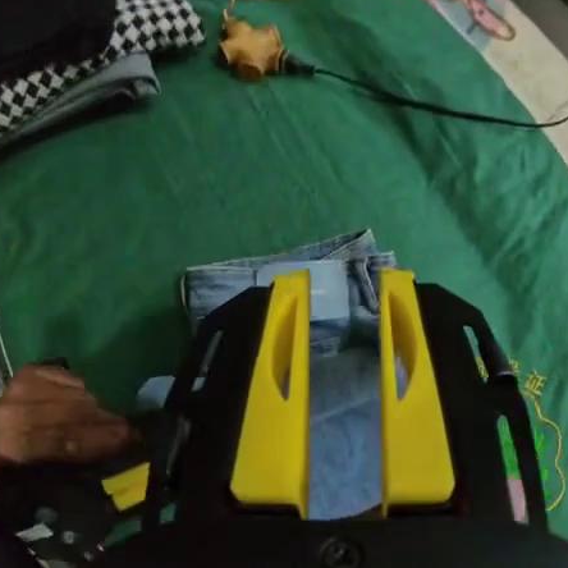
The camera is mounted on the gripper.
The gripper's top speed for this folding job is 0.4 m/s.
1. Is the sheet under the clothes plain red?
No, the sheet is mostly green.
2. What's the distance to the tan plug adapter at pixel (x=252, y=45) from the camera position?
Around 419mm
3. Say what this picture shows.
It shows a gripper with yellow fingers above folded denim on a green sheet, with more folded clothes and a corded adapter nearby.
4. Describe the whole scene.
A black gripper with yellow fingers is held over a folded piece of blue denim on a green sheet. Other folded clothes, including a black-and-white checkered one, are at the upper left, and a tan plug adapter with a black cord lies near the top. A person's hand is visible at the lower left.
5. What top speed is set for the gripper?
0.4 m/s
